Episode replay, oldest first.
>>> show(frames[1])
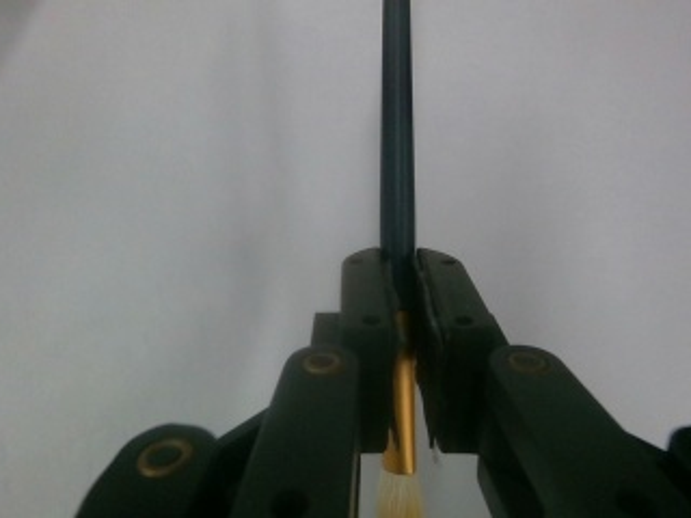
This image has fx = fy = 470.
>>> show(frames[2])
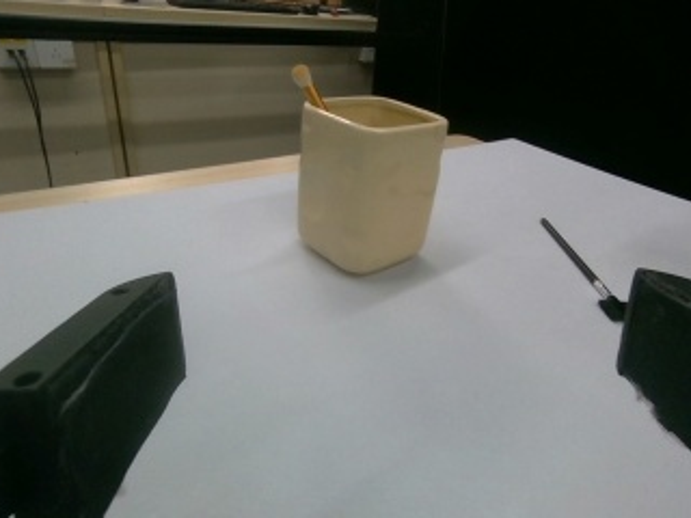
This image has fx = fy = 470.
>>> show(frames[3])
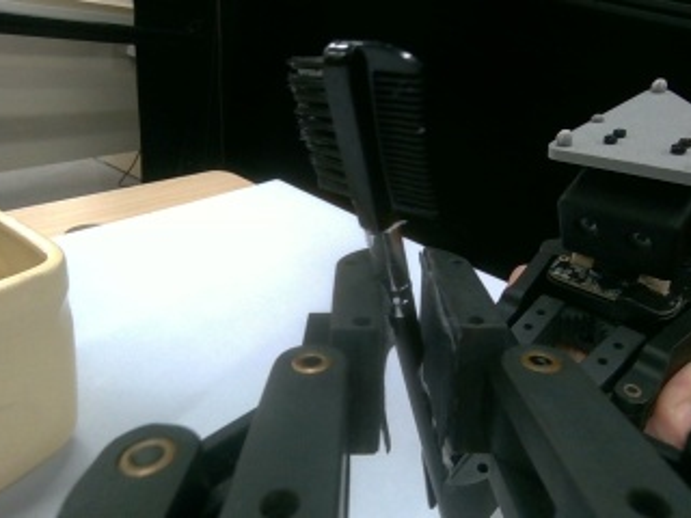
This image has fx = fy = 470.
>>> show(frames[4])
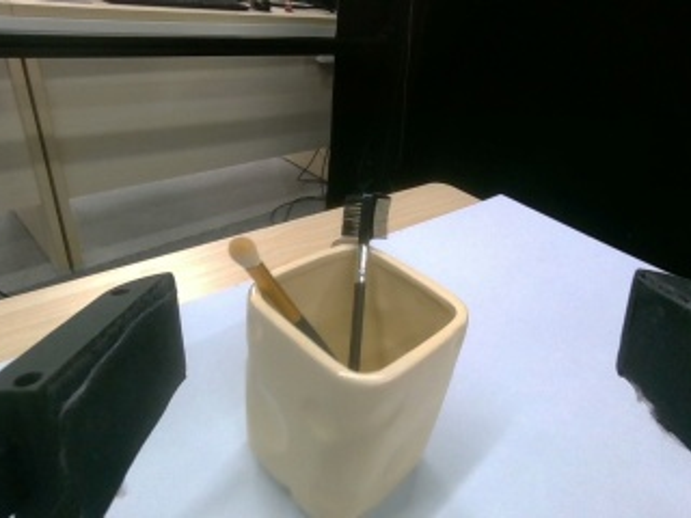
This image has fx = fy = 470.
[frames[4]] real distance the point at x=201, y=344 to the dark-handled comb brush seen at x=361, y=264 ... 147 mm
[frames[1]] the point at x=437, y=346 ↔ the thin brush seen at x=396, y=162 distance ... 36 mm
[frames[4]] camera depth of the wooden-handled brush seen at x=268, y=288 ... 209 mm
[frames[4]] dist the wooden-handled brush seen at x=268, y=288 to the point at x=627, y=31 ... 1091 mm
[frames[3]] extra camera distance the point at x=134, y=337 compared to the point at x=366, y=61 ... 244 mm
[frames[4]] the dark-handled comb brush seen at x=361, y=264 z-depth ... 249 mm
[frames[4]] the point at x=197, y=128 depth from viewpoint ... 1494 mm
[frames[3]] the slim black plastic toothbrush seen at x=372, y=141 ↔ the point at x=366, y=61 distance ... 13 mm
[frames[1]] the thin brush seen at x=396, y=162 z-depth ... 90 mm
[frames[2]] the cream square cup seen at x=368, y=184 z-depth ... 300 mm
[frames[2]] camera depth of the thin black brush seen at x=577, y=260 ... 393 mm
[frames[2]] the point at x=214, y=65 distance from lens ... 1490 mm
